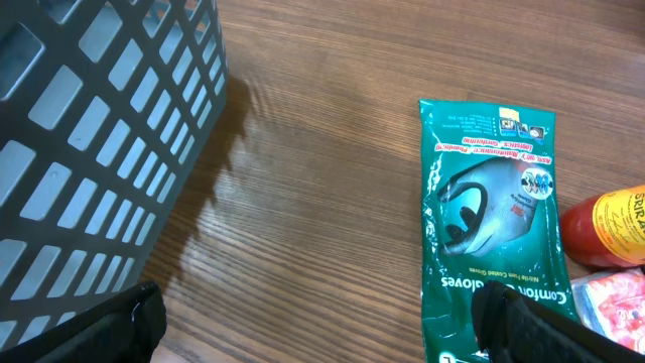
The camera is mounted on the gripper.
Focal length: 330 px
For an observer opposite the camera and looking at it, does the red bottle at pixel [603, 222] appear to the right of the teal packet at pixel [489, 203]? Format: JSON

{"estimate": "no"}

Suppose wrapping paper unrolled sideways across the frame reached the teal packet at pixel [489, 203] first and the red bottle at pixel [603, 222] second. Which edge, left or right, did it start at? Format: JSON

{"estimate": "left"}

